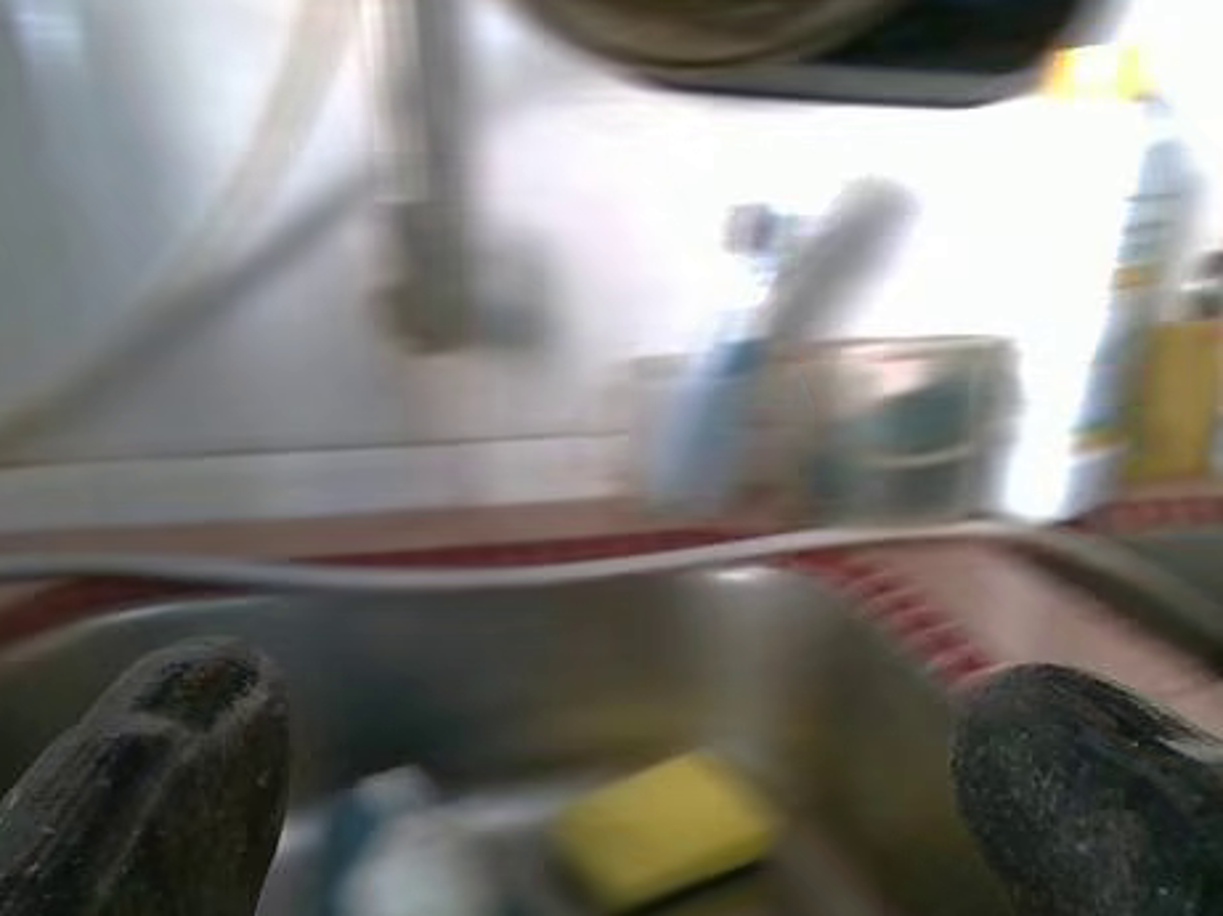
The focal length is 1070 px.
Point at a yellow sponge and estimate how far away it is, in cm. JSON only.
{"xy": [683, 824], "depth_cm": 54.4}
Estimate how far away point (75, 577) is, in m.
0.509
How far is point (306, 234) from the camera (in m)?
0.528
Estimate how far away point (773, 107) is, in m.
0.545
